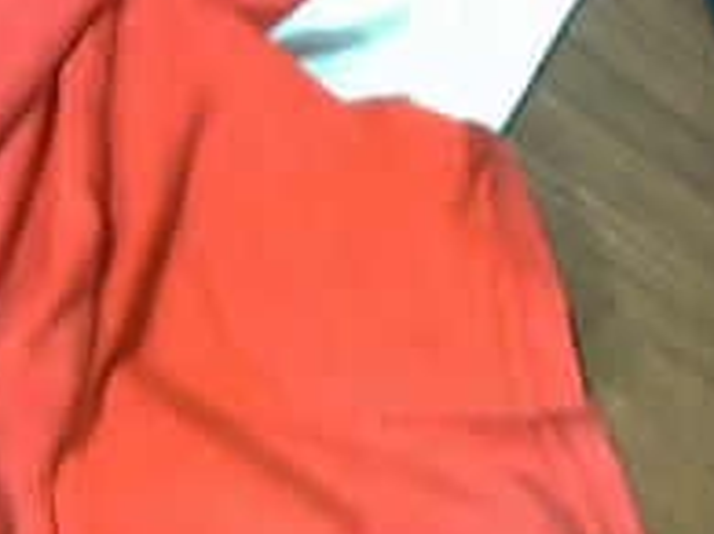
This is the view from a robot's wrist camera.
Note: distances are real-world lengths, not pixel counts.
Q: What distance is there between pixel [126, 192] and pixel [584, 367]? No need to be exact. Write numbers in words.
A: eleven centimetres
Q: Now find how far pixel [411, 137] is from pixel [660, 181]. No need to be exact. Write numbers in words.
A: seven centimetres
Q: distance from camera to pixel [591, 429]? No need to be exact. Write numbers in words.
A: twenty-six centimetres
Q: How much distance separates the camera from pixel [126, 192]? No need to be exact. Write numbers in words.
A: twenty-five centimetres
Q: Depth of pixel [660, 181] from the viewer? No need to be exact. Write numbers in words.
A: twenty-eight centimetres
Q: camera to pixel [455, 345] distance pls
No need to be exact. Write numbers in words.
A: twenty-six centimetres
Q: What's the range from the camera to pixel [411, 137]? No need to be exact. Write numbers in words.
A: twenty-five centimetres
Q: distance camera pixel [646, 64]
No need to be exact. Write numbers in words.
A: twenty-eight centimetres
